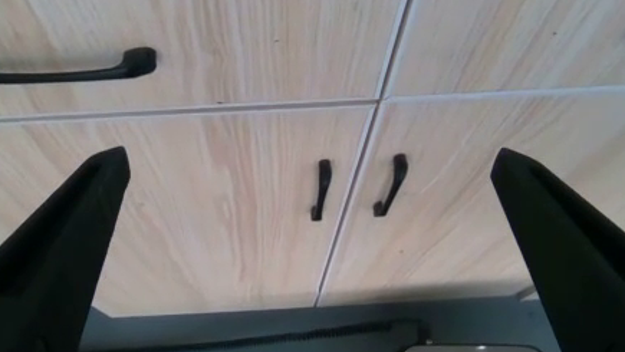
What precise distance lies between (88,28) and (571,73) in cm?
34.2

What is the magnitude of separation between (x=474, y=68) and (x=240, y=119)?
0.589 ft

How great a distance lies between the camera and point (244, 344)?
3.270 ft

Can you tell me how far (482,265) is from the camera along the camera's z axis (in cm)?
82.2

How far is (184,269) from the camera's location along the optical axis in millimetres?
705

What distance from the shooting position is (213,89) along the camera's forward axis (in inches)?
13.60

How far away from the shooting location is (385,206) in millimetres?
522

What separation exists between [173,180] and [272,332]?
0.64 m

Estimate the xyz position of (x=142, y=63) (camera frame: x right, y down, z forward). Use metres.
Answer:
(-0.109, -0.072, 0.301)

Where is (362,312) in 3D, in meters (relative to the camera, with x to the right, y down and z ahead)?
(0.105, 0.291, 1.032)

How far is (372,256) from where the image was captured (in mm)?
720

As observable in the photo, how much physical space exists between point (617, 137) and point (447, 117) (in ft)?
0.61

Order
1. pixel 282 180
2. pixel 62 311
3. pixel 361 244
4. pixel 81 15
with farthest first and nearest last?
pixel 361 244
pixel 282 180
pixel 81 15
pixel 62 311

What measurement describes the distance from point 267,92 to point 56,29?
0.477 ft

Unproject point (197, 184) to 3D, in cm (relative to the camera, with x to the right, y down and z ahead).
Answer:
(-11.6, 0.8, 47.4)

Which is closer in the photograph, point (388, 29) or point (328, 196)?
point (388, 29)

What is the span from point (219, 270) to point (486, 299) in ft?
2.13

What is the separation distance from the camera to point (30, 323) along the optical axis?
75 millimetres

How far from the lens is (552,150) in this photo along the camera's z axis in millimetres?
480

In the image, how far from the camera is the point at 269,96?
0.36m

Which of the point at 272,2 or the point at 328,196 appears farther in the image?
the point at 328,196

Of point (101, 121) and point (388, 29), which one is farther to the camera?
point (101, 121)

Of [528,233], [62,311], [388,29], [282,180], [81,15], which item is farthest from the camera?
[282,180]
